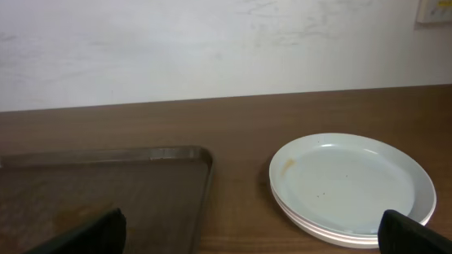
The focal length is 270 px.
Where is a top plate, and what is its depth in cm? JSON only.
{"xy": [344, 177], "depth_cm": 34.3}
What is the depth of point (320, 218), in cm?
29.2
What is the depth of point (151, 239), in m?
0.289
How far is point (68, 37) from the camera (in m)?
0.561
